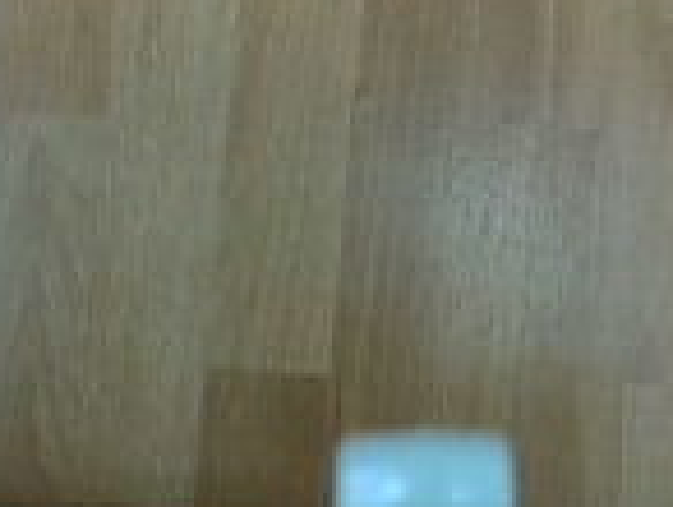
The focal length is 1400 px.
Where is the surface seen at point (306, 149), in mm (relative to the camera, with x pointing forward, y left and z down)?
(307, 7, -23)

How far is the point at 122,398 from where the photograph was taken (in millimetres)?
305

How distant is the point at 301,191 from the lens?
30.7 cm

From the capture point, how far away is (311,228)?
307 mm

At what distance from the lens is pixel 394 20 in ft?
1.013

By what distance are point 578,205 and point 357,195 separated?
4.8 centimetres

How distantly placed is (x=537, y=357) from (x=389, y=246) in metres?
0.040

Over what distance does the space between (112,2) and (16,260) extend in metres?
0.060

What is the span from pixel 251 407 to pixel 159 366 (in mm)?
22

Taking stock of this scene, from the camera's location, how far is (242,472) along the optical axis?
30.4cm

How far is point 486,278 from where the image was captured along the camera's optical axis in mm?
307

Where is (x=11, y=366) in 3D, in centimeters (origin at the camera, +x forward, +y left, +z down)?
(30.4, 7.1, 2.5)

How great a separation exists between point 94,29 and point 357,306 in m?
0.084

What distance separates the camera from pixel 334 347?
1.004 ft

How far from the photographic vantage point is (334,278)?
1.006ft

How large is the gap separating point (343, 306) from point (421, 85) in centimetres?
5.1

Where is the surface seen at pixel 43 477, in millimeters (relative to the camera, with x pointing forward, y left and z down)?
(303, 63, 49)

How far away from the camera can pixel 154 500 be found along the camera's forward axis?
11.96 inches
